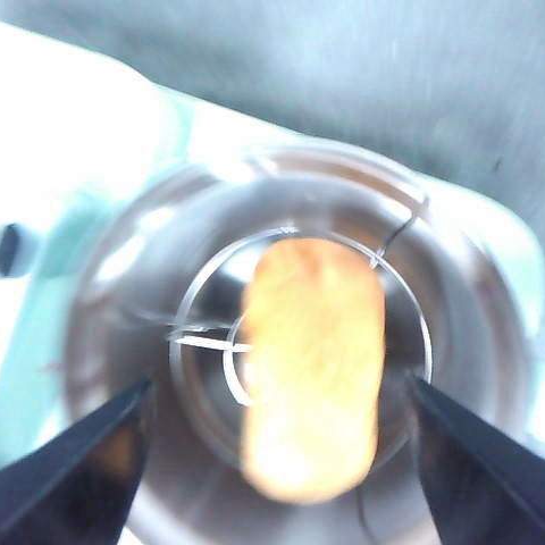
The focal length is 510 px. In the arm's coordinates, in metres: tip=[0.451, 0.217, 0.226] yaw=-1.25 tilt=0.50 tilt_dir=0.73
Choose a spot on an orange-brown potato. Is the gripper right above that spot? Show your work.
Orange-brown potato: at (315, 294)
Spot straight below the gripper: (316, 367)
Offset right in the picture ≈ -0.001 m
Offset up in the picture ≈ 0.027 m
Picture right, in the arm's axes = (cos(yaw), sin(yaw)) = (cos(-1.25), sin(-1.25)) = (0.315, -0.949)
Picture up, in the arm's axes = (-sin(yaw), cos(yaw)) = (0.949, 0.315)
Move = offset right × picture right + offset up × picture up = -0.001 × (0.315, -0.949) + 0.027 × (0.949, 0.315) = (0.025, 0.009) m
New position = tip + move = (0.451, 0.217) + (0.025, 0.009) = (0.476, 0.226) m
Distance to move = √(0.025² + 0.009²) = 0.027 m
Lined up (within 0.02 m)? 0.027 ≥ 0.02, so no
